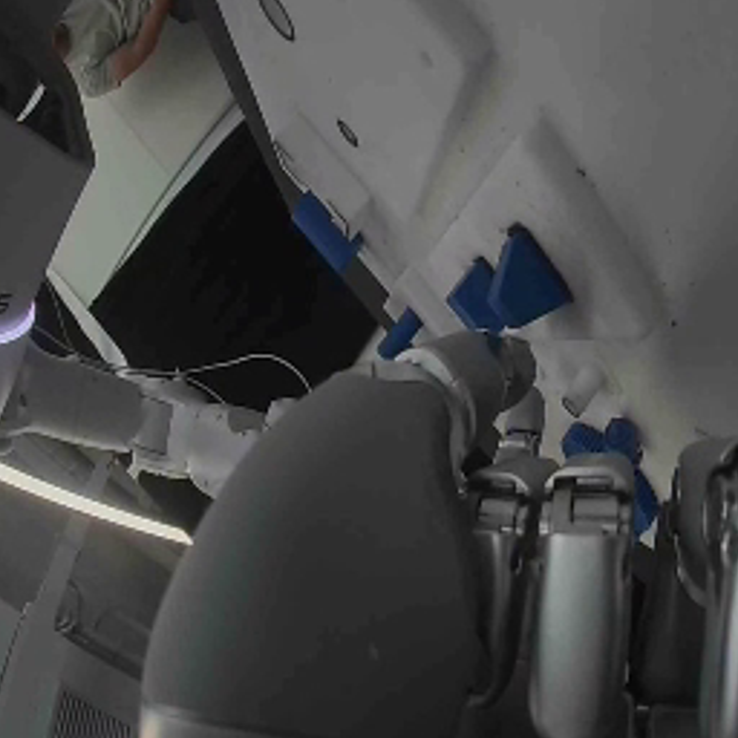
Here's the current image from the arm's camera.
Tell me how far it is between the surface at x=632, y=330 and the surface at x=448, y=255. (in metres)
0.087 metres.
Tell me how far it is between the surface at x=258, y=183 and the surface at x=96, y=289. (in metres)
0.881 metres.
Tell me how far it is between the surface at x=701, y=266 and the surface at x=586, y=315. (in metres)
0.038 metres.
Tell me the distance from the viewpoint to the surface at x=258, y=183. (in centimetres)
169.4 centimetres.
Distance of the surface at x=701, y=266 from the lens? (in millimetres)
59 millimetres.
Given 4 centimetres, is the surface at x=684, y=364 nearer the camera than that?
No.
